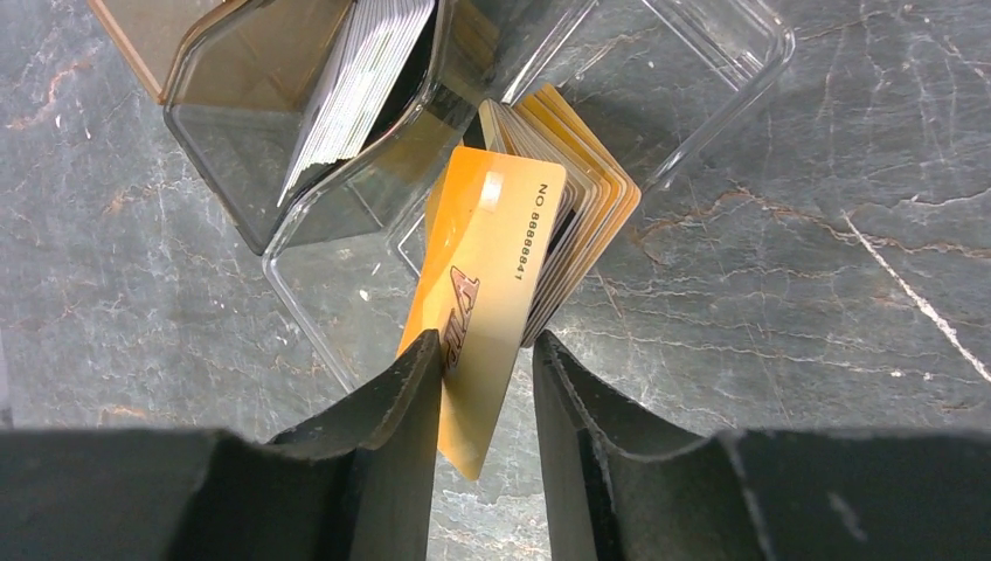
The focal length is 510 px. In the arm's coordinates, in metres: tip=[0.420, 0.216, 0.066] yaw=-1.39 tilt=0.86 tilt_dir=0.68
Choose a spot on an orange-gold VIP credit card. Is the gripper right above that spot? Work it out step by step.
Orange-gold VIP credit card: pixel (497, 201)
Where the gripper would land: (487, 338)
Offset right in the picture: about 0.010 m
Offset up in the picture: about 0.041 m
Picture right, in the arm's axes = (cos(yaw), sin(yaw)) = (cos(-1.39), sin(-1.39)) = (0.180, -0.984)
Picture up, in the arm's axes = (-sin(yaw), cos(yaw)) = (0.984, 0.180)
Move = offset right * picture right + offset up * picture up = 0.010 * (0.180, -0.984) + 0.041 * (0.984, 0.180) = (0.042, -0.002) m
Target = tip + move = (0.420, 0.216) + (0.042, -0.002) = (0.462, 0.214) m
Length of the move = sqrt(0.042^2 + (-0.002)^2) = 0.042 m
Lined up (within 0.02 m)? 0.042 >= 0.02, so no
